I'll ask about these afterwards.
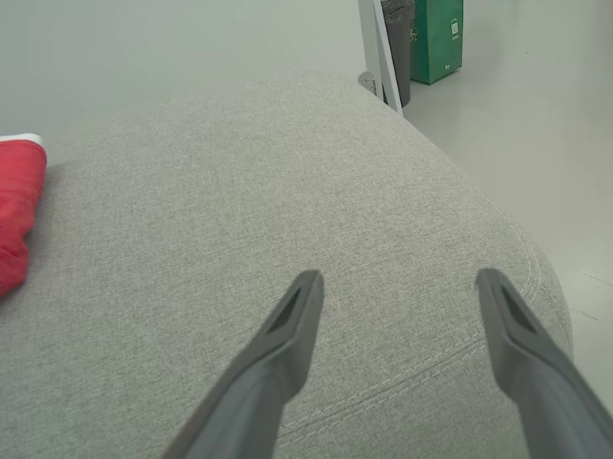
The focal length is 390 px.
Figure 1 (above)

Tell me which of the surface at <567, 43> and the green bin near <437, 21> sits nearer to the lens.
green bin near <437, 21>
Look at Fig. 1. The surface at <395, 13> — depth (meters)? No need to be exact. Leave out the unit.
1.06
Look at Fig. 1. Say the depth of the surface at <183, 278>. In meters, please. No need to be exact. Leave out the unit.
0.25
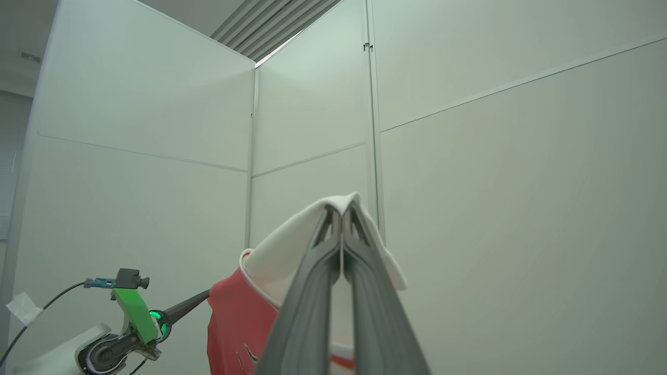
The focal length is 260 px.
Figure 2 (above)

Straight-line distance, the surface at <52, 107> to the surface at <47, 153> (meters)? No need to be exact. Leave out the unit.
0.13
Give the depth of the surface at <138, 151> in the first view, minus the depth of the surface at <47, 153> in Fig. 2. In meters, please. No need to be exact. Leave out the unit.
-0.28
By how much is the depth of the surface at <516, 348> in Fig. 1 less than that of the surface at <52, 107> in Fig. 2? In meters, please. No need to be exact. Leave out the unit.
0.59
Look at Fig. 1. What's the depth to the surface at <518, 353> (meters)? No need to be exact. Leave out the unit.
0.07
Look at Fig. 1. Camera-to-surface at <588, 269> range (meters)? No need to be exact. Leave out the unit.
0.65
